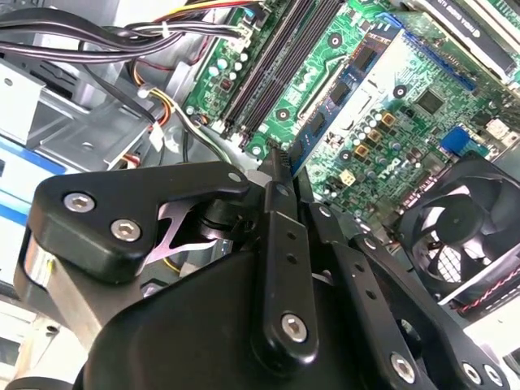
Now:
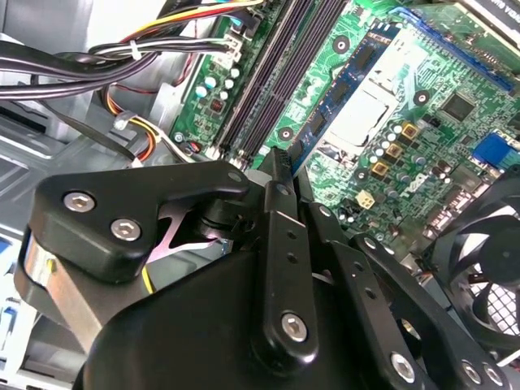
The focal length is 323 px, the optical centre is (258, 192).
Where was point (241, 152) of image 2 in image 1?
[243, 127]
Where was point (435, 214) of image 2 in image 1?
[407, 195]
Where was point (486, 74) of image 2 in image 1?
[453, 75]
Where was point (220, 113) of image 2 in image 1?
[228, 91]
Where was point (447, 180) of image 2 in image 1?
[417, 165]
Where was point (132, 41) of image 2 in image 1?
[163, 22]
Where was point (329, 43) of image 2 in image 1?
[325, 38]
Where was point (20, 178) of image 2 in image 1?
[68, 124]
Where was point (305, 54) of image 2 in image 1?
[304, 46]
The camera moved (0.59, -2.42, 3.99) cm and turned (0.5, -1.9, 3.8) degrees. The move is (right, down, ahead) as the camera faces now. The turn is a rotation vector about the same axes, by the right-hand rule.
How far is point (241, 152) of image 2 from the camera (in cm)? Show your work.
Match in image 1: (243, 127)
Lens distortion: small
With the camera's turn undone = (243, 127) rotated by (-0.5, 1.9, -3.8) degrees = (250, 131)
Shift in y = 131 − 152 = -21 px
Pixels from centre = 131 − 192 = -61 px
Depth = (focal length × move down − pixels from centre × move ahead) ÷ shift = (323 × (-2.42) − (-61) × 3.99) ÷ (-21) = (-781.66 − (-243.39)) ÷ (-21) = -538.27 ÷ (-21) = 25.6 cm
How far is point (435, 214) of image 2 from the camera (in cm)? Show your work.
Match in image 1: (407, 195)
Lens distortion: small
With the camera's turn undone = (407, 195) rotated by (-0.5, 1.9, -3.8) degrees = (420, 187)
Shift in y = 187 − 214 = -27 px
Pixels from centre = 187 − 192 = -5 px
Depth = (focal length × move down − pixels from centre × move ahead) ÷ shift = (323 × (-2.42) − (-5) × 3.99) ÷ (-27) = (-781.66 − (-19.95)) ÷ (-27) = -761.71 ÷ (-27) = 28.2 cm
